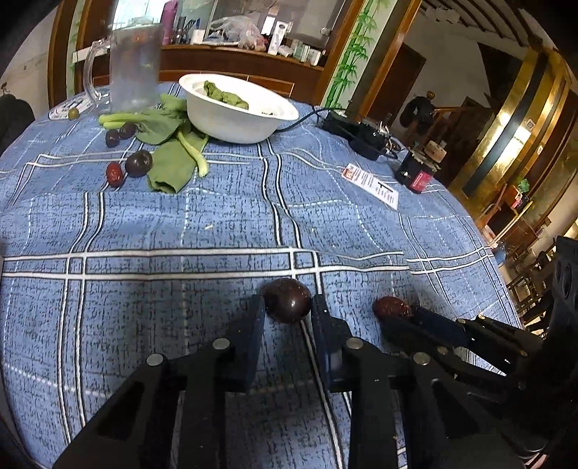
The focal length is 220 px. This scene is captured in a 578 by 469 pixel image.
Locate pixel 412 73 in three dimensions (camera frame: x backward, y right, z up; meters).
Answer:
(-3.003, 2.553, 3.496)

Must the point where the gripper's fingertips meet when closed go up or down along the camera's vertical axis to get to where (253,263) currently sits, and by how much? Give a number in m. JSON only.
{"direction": "up", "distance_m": 0.021}

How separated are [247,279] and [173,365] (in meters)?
0.074

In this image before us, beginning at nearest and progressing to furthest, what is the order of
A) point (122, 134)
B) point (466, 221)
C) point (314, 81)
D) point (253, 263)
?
point (253, 263)
point (122, 134)
point (466, 221)
point (314, 81)

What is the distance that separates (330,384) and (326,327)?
1.11 inches

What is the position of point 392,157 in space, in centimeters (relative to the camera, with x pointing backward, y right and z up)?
(-33.3, 18.1, 14.7)

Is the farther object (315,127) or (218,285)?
(315,127)

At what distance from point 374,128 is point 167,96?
12.82 inches

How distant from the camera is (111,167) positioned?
0.462 ft

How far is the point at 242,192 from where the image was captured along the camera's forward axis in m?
0.182

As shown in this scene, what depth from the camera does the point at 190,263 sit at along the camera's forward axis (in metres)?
0.127

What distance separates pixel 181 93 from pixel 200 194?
301mm

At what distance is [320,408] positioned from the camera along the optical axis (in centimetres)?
9.7

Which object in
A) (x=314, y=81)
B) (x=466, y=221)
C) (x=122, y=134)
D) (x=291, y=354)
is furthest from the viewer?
(x=314, y=81)

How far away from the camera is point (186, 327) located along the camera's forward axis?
4.12 inches

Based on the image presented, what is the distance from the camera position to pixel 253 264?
14.1 centimetres

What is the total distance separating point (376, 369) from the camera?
62 mm

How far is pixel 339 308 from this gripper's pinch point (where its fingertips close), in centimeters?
3.5

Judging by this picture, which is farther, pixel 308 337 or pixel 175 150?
pixel 175 150

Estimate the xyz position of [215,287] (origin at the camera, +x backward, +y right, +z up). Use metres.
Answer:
(-0.124, -0.043, -0.026)

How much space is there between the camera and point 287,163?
0.775ft

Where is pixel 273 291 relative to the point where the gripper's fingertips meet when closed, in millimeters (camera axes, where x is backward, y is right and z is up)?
(9, -8, 8)

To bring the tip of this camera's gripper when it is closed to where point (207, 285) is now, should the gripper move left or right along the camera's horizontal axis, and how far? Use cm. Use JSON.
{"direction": "left", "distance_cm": 4.7}

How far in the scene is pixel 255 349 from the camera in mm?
83

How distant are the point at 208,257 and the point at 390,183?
28.2 centimetres

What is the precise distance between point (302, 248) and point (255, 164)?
4.49 inches

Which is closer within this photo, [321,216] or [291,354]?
[291,354]
